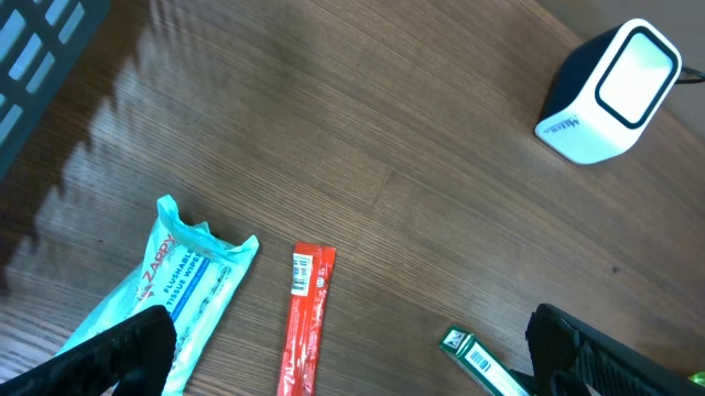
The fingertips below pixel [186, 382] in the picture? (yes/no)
no
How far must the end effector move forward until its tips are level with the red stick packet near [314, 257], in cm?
approximately 17.4 centimeters
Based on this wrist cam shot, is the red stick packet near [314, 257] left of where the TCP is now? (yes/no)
yes
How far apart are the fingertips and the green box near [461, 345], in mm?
approximately 268 millimeters
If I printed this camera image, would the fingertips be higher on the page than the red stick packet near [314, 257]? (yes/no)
no
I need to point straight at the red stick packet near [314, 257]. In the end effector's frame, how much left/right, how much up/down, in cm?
3.2 centimeters to the left; 10.2 centimeters down
